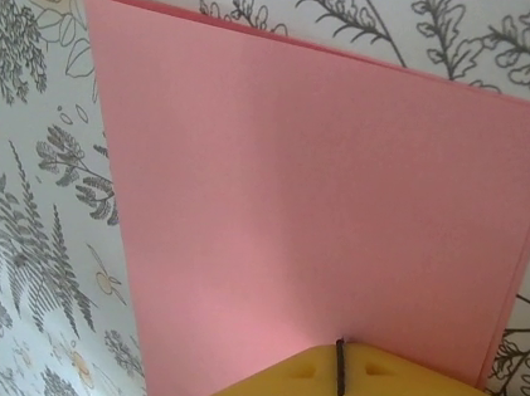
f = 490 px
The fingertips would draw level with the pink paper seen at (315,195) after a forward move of 5 mm.
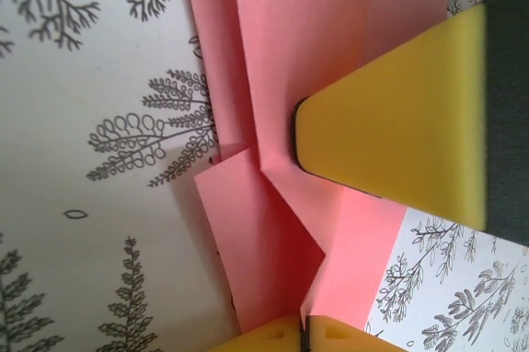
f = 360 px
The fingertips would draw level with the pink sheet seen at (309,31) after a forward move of 26 mm.
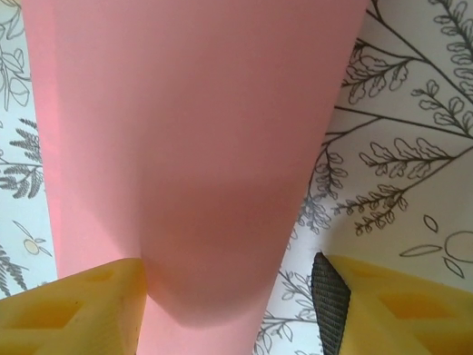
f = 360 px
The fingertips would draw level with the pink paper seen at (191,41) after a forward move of 8 mm.
